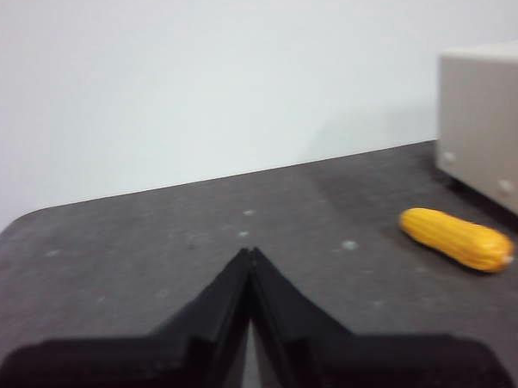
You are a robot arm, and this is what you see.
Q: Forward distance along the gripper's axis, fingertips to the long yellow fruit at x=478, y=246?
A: 0.238m.
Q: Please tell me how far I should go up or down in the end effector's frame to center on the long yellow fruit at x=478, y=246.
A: 0.125m down.
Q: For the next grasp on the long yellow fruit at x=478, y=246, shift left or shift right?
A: Right.
